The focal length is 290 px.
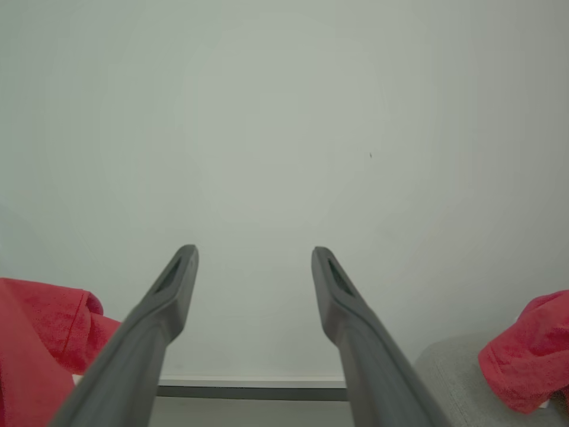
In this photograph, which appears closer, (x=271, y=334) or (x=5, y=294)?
(x=5, y=294)

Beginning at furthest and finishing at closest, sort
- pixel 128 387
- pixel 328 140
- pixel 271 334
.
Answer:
pixel 271 334 > pixel 328 140 > pixel 128 387

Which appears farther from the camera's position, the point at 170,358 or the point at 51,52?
the point at 170,358

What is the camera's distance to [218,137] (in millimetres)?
616

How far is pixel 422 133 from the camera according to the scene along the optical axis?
0.575 m

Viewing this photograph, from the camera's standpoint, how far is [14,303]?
0.165m

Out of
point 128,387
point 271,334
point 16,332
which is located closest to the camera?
point 128,387

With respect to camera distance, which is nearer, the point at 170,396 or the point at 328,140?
the point at 328,140

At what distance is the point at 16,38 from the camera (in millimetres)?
607

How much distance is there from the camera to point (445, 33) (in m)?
0.537

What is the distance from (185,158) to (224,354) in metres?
0.502

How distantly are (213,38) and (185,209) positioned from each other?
0.350 meters

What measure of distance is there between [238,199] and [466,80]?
0.477 meters

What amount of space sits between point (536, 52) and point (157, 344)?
0.717 m

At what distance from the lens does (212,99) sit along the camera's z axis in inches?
23.70

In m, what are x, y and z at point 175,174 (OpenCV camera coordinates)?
(-0.245, -0.089, 0.641)

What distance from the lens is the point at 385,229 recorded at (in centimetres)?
61.7

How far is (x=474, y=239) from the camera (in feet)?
1.980

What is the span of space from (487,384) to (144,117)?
73.0 cm

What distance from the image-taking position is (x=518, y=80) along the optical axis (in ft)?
1.773

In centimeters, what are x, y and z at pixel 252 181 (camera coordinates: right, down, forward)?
(-7.1, -6.8, 62.7)

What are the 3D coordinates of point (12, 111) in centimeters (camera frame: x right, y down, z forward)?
(-65.8, -25.0, 65.0)

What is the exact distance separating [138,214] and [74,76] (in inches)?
13.03
